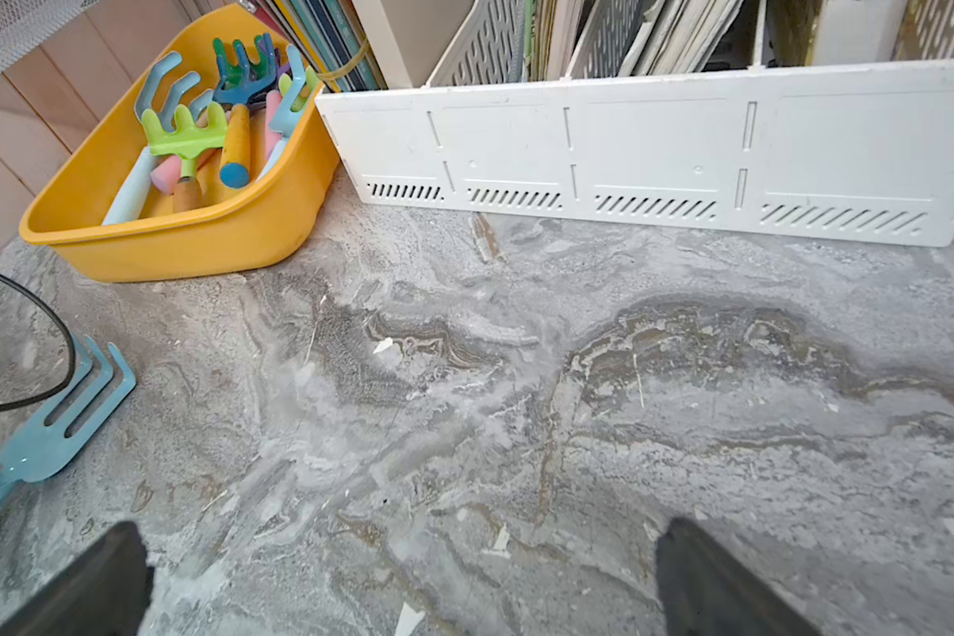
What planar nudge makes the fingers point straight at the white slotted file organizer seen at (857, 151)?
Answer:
7.7 inches to the right, 0.8 inches up
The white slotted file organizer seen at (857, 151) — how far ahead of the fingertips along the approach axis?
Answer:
Roughly 6.5 inches
